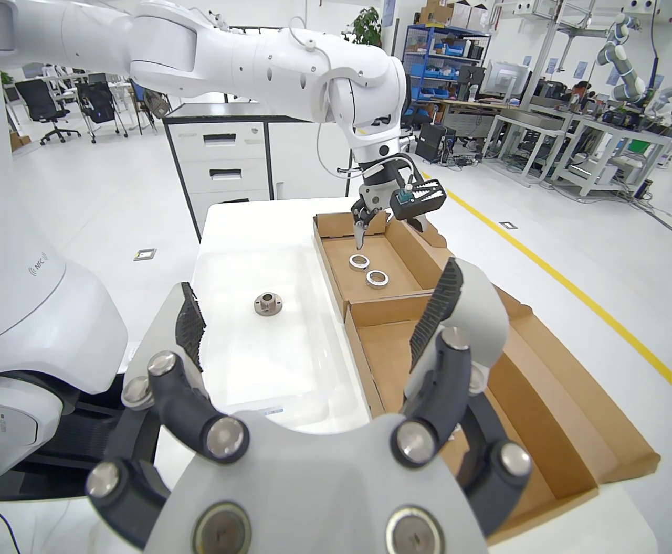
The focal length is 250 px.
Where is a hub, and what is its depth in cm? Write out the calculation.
Pixel: (269, 304)
Edge pixels: (253, 304), (282, 304)
Size in the image = 282 - 253 = 29 px
Physical size: about 5.6 cm
Distance from the camera = focal length * physical size / size in the image = 250 * 5.6 / 29 = 48.3 cm
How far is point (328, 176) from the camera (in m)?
1.17
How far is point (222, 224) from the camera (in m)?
0.74
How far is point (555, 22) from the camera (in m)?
2.85
